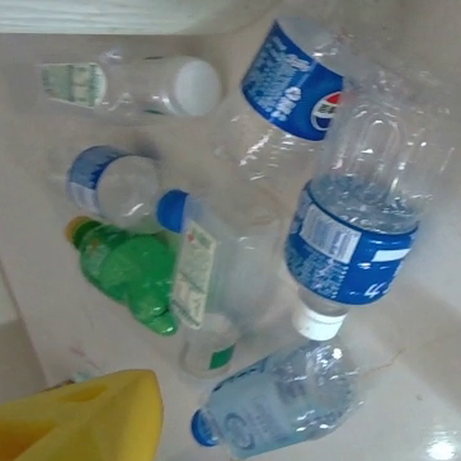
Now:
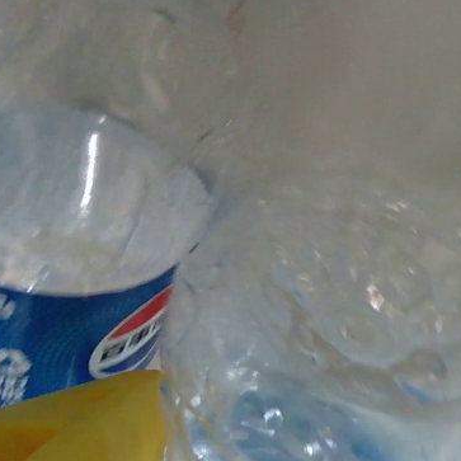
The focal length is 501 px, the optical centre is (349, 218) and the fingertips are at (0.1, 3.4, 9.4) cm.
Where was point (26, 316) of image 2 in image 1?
[310, 73]
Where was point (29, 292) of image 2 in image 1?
[316, 62]
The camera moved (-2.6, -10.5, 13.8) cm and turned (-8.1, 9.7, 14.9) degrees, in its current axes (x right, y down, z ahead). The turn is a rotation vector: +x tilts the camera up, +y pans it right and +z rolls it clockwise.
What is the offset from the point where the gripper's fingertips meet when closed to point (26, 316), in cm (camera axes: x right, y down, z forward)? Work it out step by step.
In image 1: (310, 73)
Lens distortion: small
Without the rotation = (310, 73) rotated by (8.1, -9.7, -14.9) degrees = (170, 14)
Parallax in y = 14 - 316 = -302 px
Pixels from centre = 14 - 218 = -204 px
Depth = (focal length * move down - pixels from centre * move ahead) / parallax = (501 * (-10.5) - (-204) * 13.8) / (-302) = (-5260.5 - (-2815.2)) / (-302) = -2445.3 / (-302) = 8.1 cm
Right of the camera = (x - centre x) * depth / focal length = (26 - 349) * 8.1 / 501 = -5.2 cm
Down from the camera = (y - centre y) * depth / focal length = (316 - 218) * 8.1 / 501 = 1.6 cm
Offset = (right, down, depth) - fingertips = (-5.2, 1.6, 8.1) - (0.1, 3.4, 9.4) = (-5.3, -1.8, -1.3) cm
If I closed now, would that point be between the fingertips? no
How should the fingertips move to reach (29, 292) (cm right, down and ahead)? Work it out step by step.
In image 1: (316, 62)
Lens distortion: small
Without the rotation = (316, 62) rotated by (8.1, -9.7, -14.9) degrees = (173, 1)
Parallax in y = 1 - 292 = -291 px
Pixels from centre = 1 - 218 = -217 px
Depth = (focal length * move down - pixels from centre * move ahead) / parallax = (501 * (-10.5) - (-217) * 13.8) / (-291) = (-5260.5 - (-2994.6)) / (-291) = -2265.9 / (-291) = 7.8 cm
Right of the camera = (x - centre x) * depth / focal length = (29 - 349) * 7.8 / 501 = -5.0 cm
Down from the camera = (y - centre y) * depth / focal length = (292 - 218) * 7.8 / 501 = 1.2 cm
Offset = (right, down, depth) - fingertips = (-5.0, 1.2, 7.8) - (0.1, 3.4, 9.4) = (-5.1, -2.2, -1.6) cm
If I closed now, would that point be between the fingertips? no
